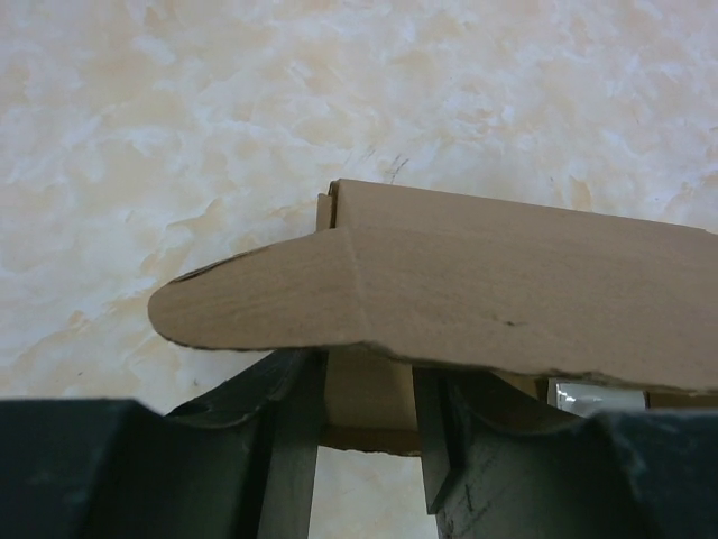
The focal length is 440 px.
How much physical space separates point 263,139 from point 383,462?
0.173m

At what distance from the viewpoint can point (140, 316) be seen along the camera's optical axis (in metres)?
0.196

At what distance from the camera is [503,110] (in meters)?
0.271

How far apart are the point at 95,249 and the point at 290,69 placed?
0.144 meters

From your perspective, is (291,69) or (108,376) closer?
(108,376)

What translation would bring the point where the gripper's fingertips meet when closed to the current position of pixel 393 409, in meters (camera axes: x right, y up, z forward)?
(0.012, -0.044, 0.051)

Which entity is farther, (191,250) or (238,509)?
(191,250)

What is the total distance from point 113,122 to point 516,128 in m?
0.227

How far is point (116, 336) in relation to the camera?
0.629 feet

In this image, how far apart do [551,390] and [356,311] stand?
157 millimetres

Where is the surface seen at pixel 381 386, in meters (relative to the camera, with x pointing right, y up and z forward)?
(0.008, -0.054, 0.201)

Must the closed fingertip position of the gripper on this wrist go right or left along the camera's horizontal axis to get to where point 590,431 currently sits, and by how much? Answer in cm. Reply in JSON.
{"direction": "right", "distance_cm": 1.7}

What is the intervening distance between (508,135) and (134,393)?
9.57 inches

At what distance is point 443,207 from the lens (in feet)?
0.570

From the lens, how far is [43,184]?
20.7cm

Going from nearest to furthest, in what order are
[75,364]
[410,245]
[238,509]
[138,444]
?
[138,444], [238,509], [410,245], [75,364]

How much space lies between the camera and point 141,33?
9.62 inches

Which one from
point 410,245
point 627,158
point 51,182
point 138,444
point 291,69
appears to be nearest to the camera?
point 138,444

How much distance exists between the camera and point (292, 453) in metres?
0.084

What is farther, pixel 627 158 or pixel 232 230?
pixel 627 158

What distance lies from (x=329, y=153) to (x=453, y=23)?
0.447ft

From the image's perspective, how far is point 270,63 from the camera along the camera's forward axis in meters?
0.253

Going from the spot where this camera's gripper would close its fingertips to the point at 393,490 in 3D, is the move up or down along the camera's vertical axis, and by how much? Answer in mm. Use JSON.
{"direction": "down", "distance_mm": 77}

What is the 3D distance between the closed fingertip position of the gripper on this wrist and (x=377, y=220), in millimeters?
38

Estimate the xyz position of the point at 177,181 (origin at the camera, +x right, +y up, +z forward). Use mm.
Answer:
(-94, 45, 220)

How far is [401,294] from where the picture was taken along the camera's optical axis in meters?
0.094

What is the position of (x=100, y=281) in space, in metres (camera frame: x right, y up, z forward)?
(-0.120, -0.005, 0.198)
